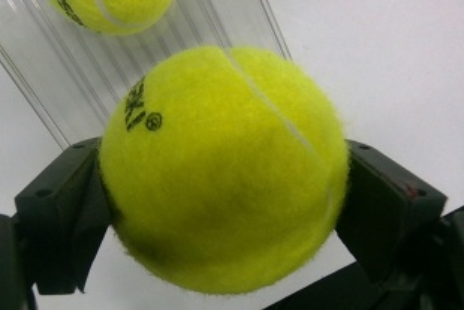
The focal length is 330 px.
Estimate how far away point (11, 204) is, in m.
0.21
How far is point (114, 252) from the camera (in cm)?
22.4
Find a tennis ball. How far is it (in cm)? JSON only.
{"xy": [223, 155], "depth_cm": 6.9}
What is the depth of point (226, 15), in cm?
18.9
